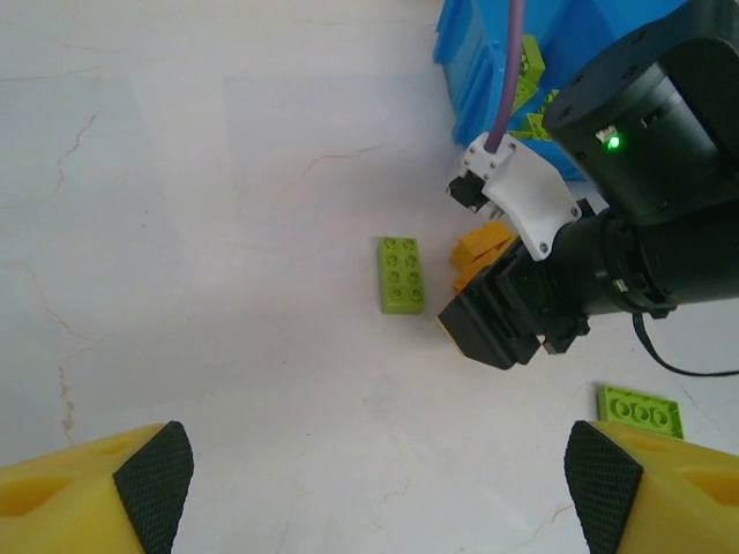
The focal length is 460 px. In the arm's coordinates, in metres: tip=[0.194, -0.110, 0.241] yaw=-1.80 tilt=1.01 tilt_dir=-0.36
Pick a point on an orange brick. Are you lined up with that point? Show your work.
Orange brick: pixel (483, 246)
Going straight down, the gripper lands at: (307, 516)
Error right in the image ≈ 0.133 m
Error up in the image ≈ 0.201 m
Image right, in the arm's axes = (cos(yaw), sin(yaw)) = (cos(-1.80), sin(-1.80)) = (-0.227, -0.974)
Image up, in the arm's axes = (-sin(yaw), cos(yaw)) = (0.974, -0.227)
Move = error right × image right + error up × image up = 0.133 × (-0.227, -0.974) + 0.201 × (0.974, -0.227) = (0.166, -0.175) m
Goal = tip + move = (0.194, -0.110) + (0.166, -0.175) = (0.360, -0.285) m
Length of the move = √(0.166² + (-0.175)²) = 0.241 m
Lined up (within 0.02 m)? 0.241 ≥ 0.02, so no
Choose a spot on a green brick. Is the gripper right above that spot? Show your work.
Green brick: pixel (400, 274)
Going straight down, the gripper lands at: (307, 516)
Error right in the image ≈ 0.062 m
Error up in the image ≈ 0.174 m
Image right, in the arm's axes = (cos(yaw), sin(yaw)) = (cos(-1.80), sin(-1.80)) = (-0.227, -0.974)
Image up, in the arm's axes = (-sin(yaw), cos(yaw)) = (0.974, -0.227)
Move = error right × image right + error up × image up = 0.062 × (-0.227, -0.974) + 0.174 × (0.974, -0.227) = (0.155, -0.100) m
Goal = tip + move = (0.194, -0.110) + (0.155, -0.100) = (0.349, -0.210) m
Length of the move = √(0.155² + (-0.100)²) = 0.184 m
Lined up (within 0.02 m)? 0.184 ≥ 0.02, so no
